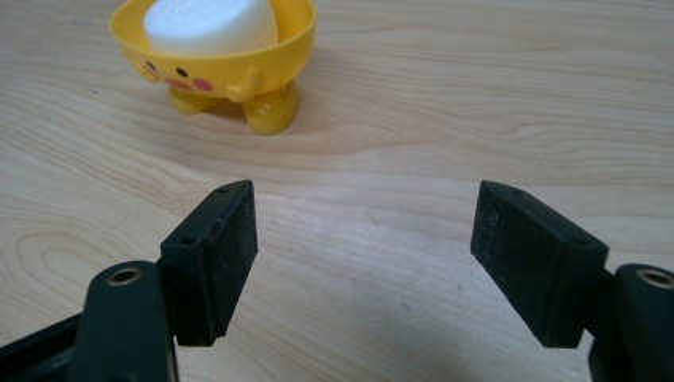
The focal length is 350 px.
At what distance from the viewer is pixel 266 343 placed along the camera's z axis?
0.136 m

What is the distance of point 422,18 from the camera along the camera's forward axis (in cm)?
24.8

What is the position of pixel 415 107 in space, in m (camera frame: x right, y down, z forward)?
(0.045, -0.047, 0.197)

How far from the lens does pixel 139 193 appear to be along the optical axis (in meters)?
0.191

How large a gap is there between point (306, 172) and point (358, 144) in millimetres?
33

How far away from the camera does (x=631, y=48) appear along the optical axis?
0.656 ft

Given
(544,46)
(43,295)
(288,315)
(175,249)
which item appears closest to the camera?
(175,249)

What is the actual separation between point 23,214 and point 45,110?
98 mm

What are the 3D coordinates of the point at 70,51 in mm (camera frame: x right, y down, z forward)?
(-230, -120, 297)

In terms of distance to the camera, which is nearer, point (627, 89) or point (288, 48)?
point (288, 48)

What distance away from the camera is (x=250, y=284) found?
0.496 ft

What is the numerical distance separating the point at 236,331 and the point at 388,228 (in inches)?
3.07

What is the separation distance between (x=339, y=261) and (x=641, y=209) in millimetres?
130

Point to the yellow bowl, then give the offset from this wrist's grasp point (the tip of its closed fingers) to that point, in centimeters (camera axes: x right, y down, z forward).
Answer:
(218, 59), offset (-6.1, -6.5, 4.1)

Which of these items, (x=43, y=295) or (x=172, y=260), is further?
(x=43, y=295)

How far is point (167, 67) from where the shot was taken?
166 mm

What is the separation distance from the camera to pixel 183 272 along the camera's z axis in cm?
6.9

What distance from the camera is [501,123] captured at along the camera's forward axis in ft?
0.595
